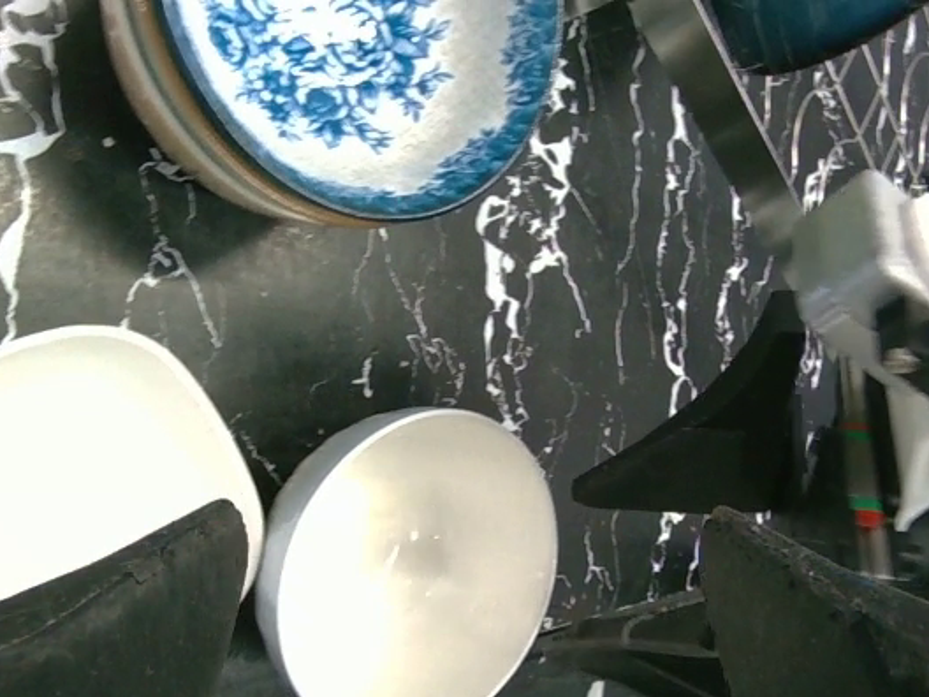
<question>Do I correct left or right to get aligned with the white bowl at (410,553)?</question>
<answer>Left</answer>
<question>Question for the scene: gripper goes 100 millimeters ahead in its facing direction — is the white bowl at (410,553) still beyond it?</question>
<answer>No</answer>
